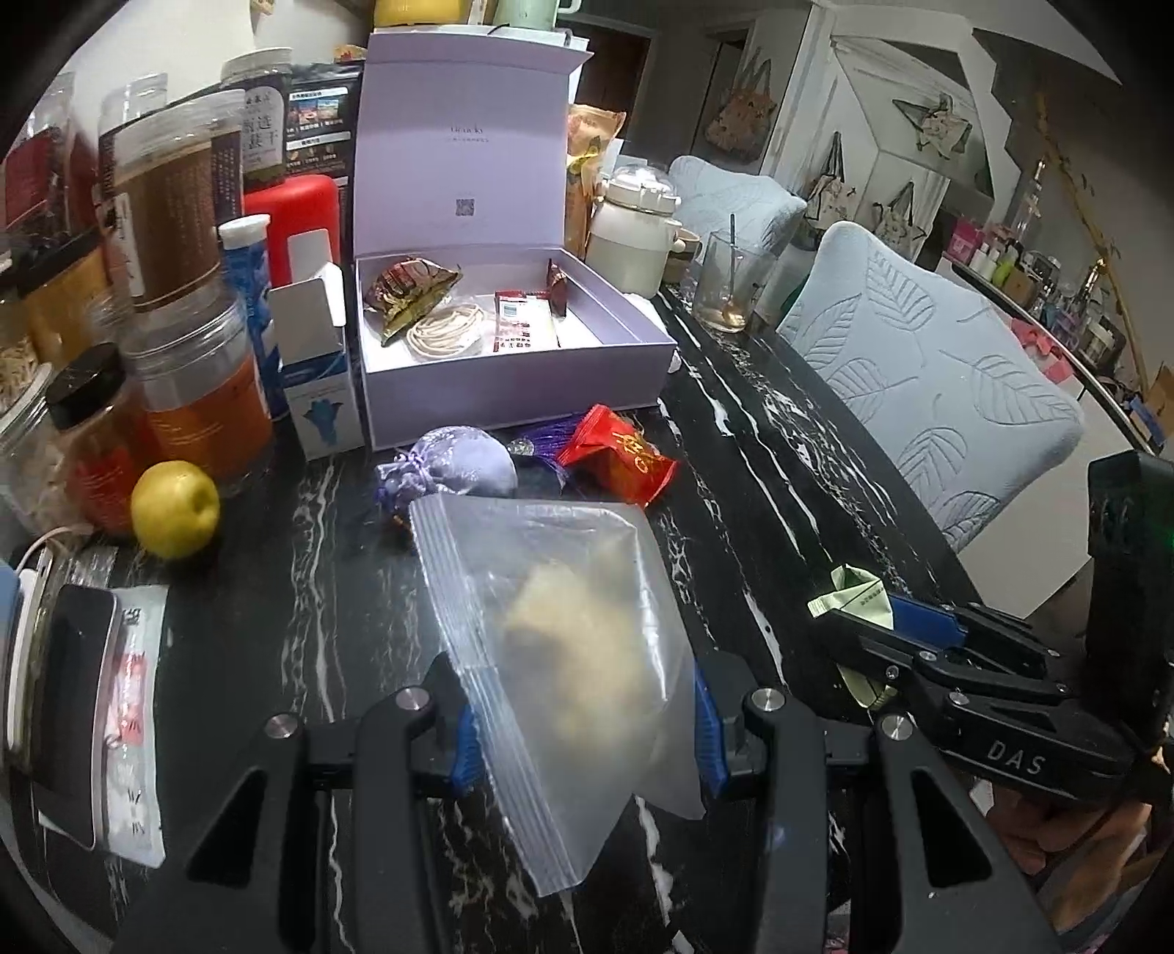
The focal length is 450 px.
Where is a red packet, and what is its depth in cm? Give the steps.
Position in the image: (605, 445)
Edge pixels: (575, 430), (661, 490)
Apparent size = √((661 - 575)² + (490 - 430)²) = 105 px
Actual size ≈ 6.3 cm
Distance = focal length · actual size / apparent size = 450 · 6.3 / 105 = 27.0 cm
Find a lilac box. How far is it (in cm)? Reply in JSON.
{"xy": [462, 117], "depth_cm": 31.7}
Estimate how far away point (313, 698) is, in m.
0.16
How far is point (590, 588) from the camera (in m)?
0.11
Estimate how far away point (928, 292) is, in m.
0.42
